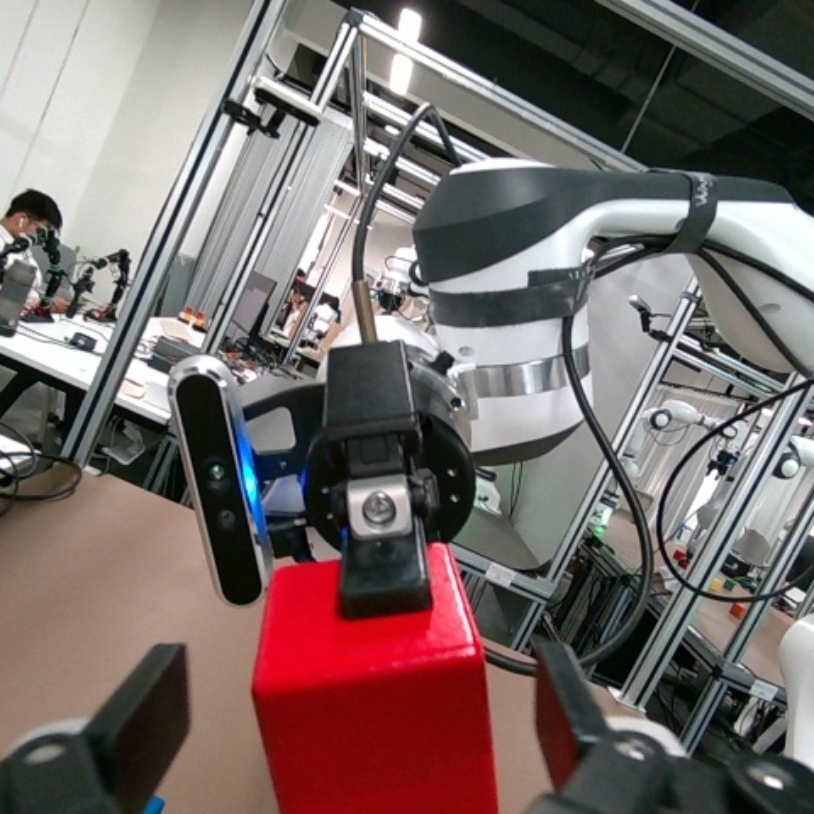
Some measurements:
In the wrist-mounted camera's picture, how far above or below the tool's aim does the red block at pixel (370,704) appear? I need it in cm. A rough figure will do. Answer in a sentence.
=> Shift 1 cm down to line up.
